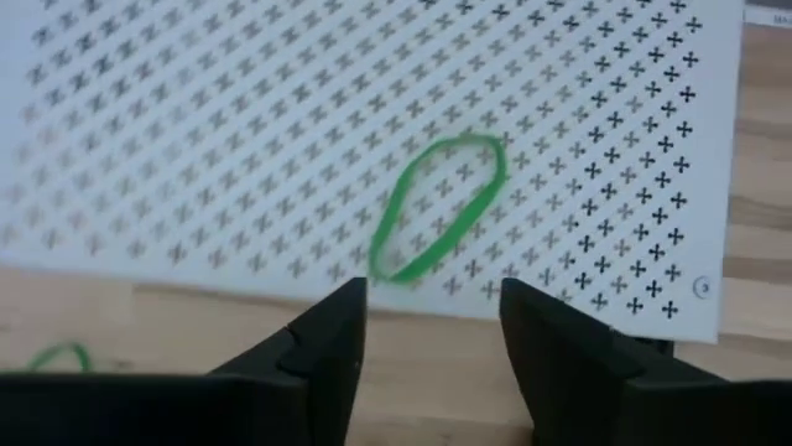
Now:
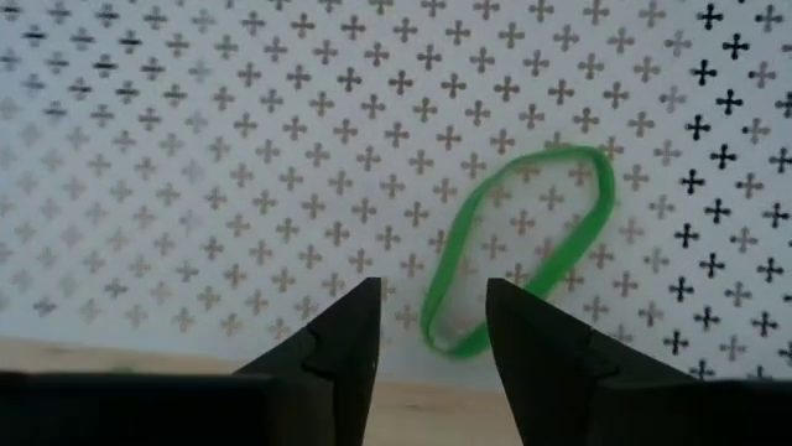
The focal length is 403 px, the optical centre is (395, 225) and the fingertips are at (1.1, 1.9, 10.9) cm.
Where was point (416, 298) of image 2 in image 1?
[365, 241]
